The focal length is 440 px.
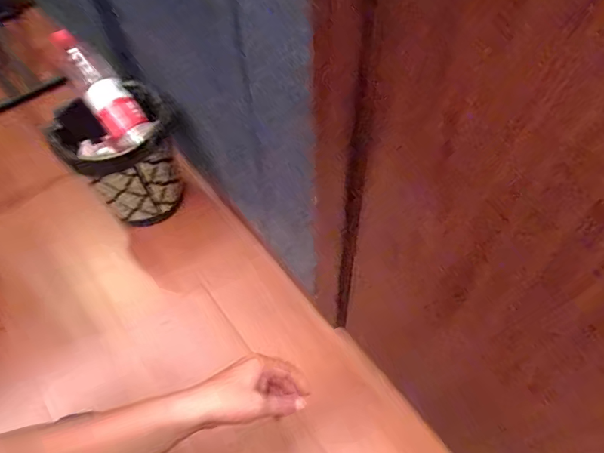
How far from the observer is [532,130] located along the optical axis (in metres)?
0.63

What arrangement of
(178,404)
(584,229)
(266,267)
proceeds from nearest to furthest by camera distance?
(178,404)
(584,229)
(266,267)

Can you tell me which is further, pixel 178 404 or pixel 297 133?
pixel 297 133

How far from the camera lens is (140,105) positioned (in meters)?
0.99

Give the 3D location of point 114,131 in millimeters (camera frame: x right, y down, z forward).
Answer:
(-433, -219, 1022)

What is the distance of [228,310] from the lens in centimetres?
123.5

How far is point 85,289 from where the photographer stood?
1.20 m

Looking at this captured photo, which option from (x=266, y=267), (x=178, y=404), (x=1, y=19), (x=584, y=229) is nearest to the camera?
(x=178, y=404)

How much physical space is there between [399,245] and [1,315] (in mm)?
1073

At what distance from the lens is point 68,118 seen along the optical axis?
38.63 inches

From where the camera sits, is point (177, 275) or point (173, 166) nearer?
point (173, 166)

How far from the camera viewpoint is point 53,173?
1168mm

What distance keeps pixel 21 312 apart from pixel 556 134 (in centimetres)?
131.1

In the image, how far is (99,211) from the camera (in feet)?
3.57

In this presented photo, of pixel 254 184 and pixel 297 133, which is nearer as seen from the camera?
pixel 297 133

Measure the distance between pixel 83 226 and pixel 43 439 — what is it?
78.2 centimetres

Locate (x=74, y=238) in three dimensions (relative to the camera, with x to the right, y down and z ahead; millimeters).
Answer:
(-595, 33, 1158)

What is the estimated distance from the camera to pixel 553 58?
0.54 meters

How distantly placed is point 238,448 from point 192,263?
1.678 feet

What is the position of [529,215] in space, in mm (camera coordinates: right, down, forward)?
(375, -18, 730)

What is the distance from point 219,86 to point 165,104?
13.1cm

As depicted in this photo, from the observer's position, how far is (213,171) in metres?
1.08

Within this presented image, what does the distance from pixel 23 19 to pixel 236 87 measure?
2.692 ft
